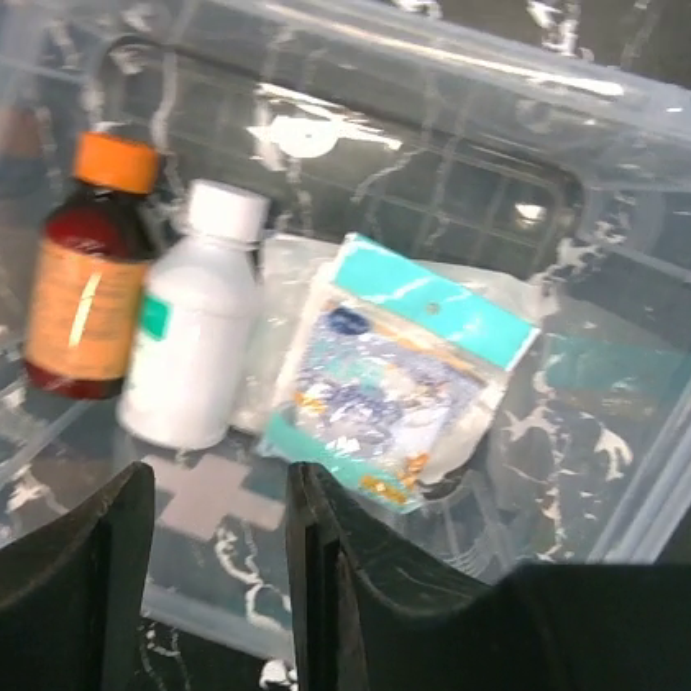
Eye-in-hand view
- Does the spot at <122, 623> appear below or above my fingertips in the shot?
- below
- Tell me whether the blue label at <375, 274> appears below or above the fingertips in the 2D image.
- above
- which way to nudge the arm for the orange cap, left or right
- left
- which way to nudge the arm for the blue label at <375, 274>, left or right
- right
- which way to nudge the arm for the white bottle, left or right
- left
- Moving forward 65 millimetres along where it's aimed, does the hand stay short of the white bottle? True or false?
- true
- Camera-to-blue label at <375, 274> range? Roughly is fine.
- 238 millimetres
